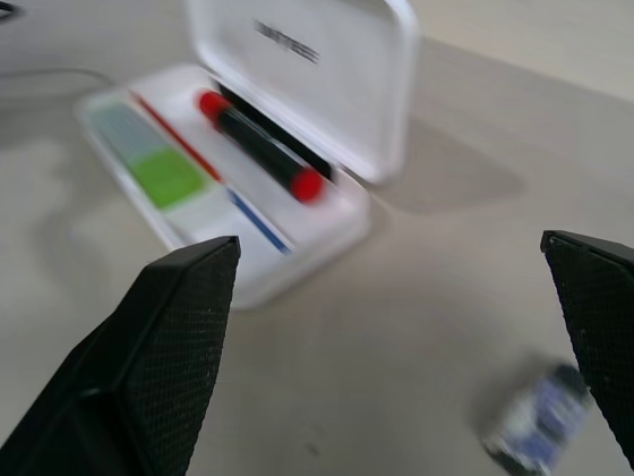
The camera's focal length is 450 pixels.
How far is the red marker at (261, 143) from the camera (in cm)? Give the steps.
Actual size: about 1.5 cm
Opposite edges: (251, 156), (270, 135)
Apparent size = sqrt((270 - 251)^2 + (156 - 135)^2) = 28 px
Depth = focal length * actual size / apparent size = 450 * 1.5 / 28 = 24.1 cm
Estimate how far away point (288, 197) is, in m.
0.23
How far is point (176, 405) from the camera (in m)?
0.07
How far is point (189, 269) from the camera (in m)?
0.08
